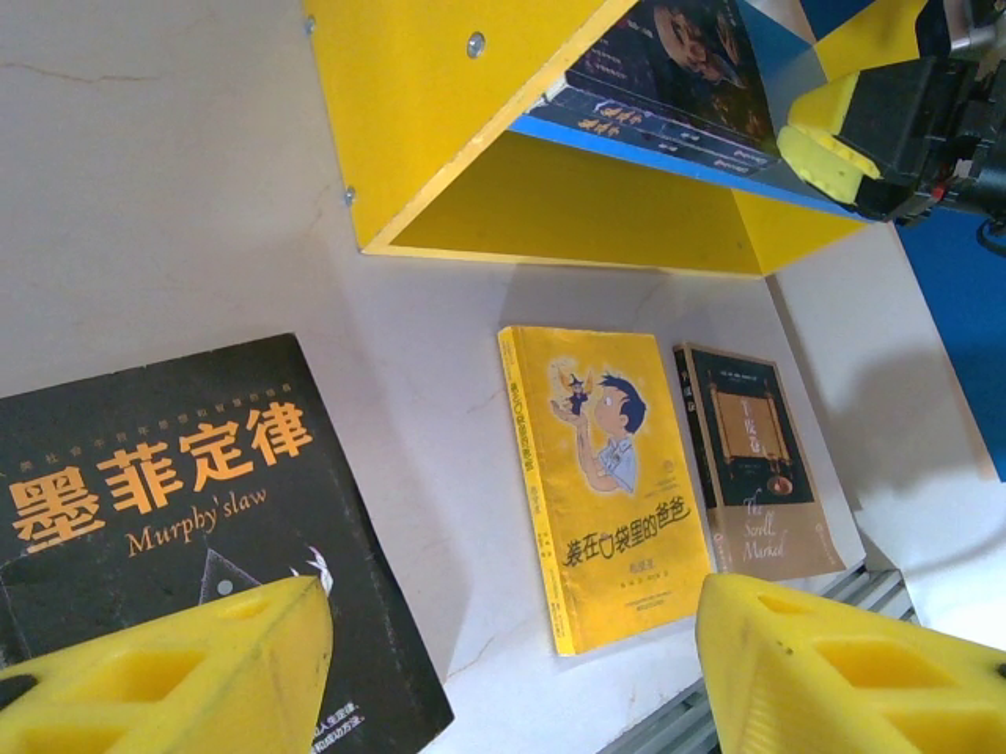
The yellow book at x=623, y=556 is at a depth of 40.8 centimetres.
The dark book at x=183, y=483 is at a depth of 26.1 centimetres.
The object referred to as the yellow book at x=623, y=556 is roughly 20.7 centimetres long.
